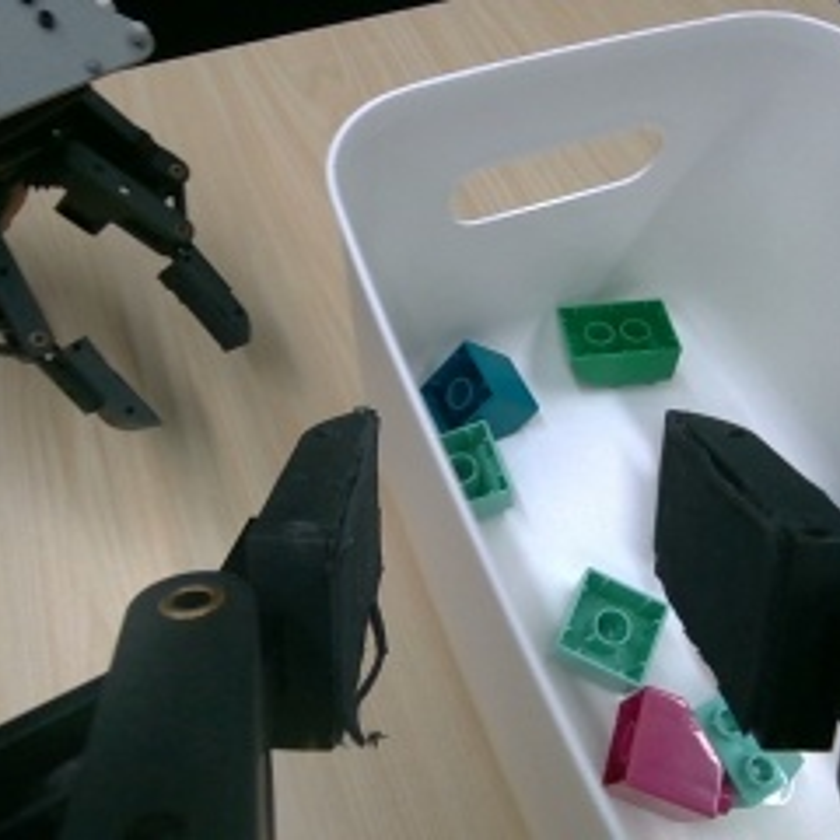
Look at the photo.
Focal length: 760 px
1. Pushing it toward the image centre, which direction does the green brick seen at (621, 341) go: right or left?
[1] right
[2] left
[2]
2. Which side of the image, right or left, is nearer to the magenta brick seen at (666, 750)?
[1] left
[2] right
[2]
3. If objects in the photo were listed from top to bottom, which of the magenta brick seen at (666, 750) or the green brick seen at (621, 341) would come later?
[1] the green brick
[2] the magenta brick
[2]
